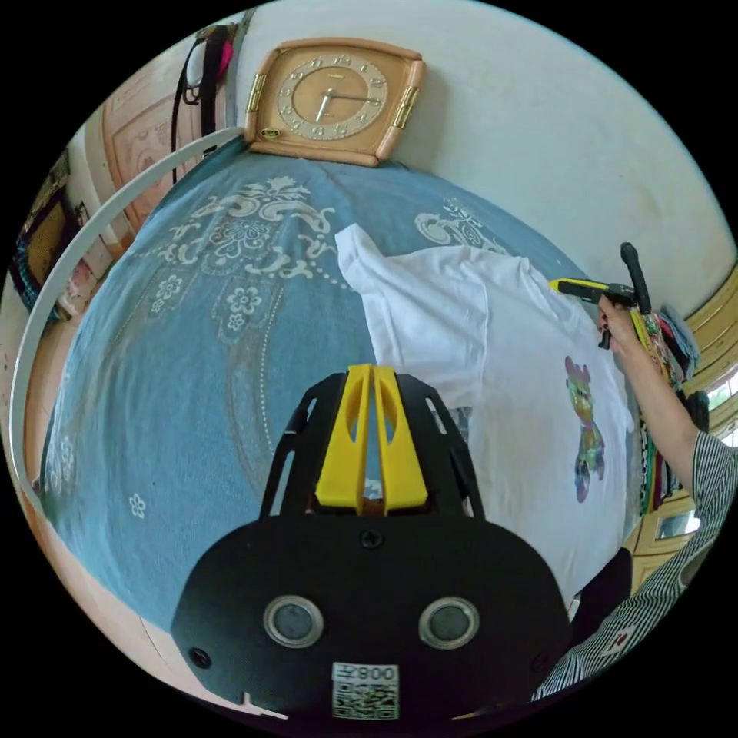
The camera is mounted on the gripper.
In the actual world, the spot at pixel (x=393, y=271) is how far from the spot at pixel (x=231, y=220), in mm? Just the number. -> 370
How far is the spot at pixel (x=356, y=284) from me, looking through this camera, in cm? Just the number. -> 33.7
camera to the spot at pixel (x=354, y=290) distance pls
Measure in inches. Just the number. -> 13.2
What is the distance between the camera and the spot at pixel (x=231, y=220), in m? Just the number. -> 0.333
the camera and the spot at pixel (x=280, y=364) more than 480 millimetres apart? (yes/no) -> no
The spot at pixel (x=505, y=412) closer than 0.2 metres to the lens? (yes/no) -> no
